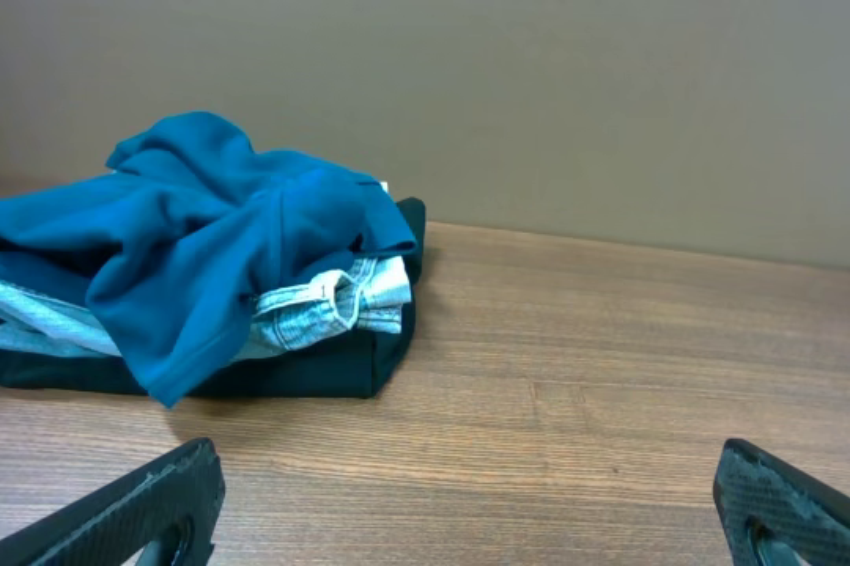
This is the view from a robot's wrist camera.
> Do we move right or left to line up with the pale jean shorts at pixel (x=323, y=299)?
Left
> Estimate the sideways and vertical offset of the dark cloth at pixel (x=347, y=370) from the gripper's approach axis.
Left by 0.083 m, then down by 0.127 m
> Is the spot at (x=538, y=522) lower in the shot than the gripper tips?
Yes
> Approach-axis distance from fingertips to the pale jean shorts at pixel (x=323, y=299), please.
0.197 m
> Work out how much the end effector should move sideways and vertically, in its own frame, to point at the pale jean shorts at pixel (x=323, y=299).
Left by 0.088 m, then down by 0.069 m
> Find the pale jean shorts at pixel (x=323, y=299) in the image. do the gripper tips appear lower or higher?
Lower
